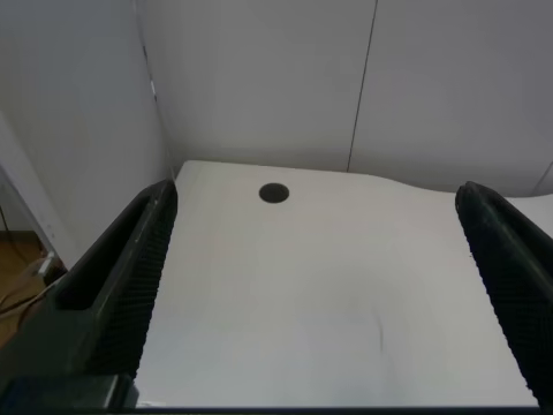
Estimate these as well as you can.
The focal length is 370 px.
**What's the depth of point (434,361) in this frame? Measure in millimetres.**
491

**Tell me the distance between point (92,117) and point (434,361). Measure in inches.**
21.9

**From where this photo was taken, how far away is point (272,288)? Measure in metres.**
0.571

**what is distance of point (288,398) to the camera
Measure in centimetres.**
45.8

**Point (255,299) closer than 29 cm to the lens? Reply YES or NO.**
NO.

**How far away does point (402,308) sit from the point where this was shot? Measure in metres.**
0.549

